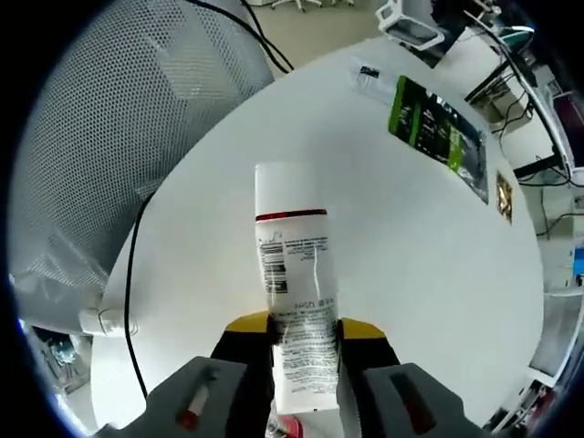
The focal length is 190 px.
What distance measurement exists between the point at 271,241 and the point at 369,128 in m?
0.13

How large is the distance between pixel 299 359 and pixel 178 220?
13.8cm

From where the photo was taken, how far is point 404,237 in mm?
146

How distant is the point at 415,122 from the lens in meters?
0.15

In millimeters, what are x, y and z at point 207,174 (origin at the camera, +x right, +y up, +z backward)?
(-80, 45, -141)

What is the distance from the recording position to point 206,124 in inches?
5.88

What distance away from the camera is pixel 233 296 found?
13.5 centimetres

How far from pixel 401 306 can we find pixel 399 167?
122 millimetres

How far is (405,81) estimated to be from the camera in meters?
0.16

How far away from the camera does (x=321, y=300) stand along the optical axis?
0.10 meters

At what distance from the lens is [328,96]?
152 millimetres

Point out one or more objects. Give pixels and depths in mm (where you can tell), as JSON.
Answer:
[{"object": "green-printed packet", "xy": [436, 135], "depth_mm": 155}, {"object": "white skincare tube", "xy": [294, 274], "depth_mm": 103}, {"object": "black cable", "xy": [129, 274]}]

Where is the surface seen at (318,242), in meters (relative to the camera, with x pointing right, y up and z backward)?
(0.008, -0.007, -0.108)

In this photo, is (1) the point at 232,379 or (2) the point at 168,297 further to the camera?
(2) the point at 168,297

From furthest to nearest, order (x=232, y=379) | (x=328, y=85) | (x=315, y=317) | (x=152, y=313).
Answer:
(x=328, y=85)
(x=152, y=313)
(x=315, y=317)
(x=232, y=379)

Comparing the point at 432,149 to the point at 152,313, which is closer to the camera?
the point at 152,313

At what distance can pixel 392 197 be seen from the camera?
0.15m

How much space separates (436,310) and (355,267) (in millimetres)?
104
